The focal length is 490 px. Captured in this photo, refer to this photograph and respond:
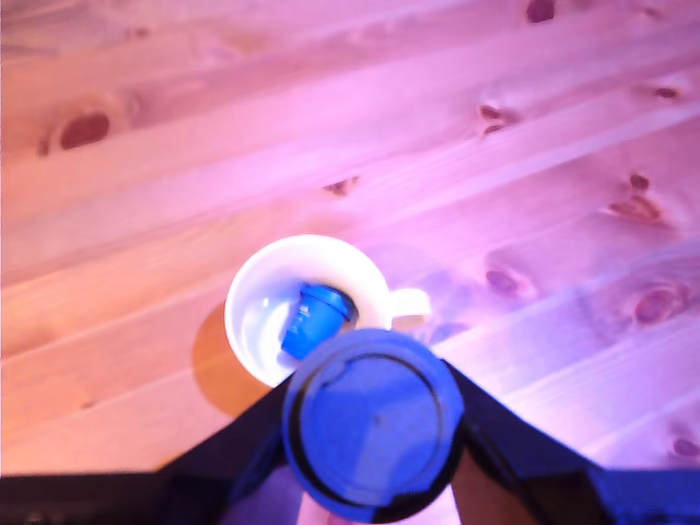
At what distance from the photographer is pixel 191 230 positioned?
344 mm

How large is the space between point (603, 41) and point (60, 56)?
46.4 cm

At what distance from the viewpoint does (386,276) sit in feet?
1.122

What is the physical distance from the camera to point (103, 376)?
30.0cm

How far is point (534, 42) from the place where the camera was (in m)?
0.442

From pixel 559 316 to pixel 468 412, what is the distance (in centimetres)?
27.3

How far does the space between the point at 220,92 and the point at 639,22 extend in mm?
391

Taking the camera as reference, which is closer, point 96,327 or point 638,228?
point 96,327

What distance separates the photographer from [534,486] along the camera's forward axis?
67 mm

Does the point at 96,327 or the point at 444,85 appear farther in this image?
the point at 444,85

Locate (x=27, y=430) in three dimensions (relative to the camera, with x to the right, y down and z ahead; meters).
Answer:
(-0.188, 0.094, 0.285)

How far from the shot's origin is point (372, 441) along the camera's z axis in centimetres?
8.9

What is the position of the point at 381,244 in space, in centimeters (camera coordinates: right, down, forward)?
(2.0, -1.6, 35.1)

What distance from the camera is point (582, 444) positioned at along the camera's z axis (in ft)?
1.012

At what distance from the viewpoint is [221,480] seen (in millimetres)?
69

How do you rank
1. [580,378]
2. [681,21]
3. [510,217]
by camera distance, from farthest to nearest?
[681,21]
[510,217]
[580,378]

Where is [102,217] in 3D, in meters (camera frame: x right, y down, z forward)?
(-0.173, -0.034, 0.342)

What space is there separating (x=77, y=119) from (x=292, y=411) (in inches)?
14.47

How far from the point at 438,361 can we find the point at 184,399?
0.243 metres

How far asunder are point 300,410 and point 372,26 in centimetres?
41.7

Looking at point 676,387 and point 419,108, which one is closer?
point 676,387

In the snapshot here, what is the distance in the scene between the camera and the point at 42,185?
348 millimetres

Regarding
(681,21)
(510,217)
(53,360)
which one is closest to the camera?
(53,360)
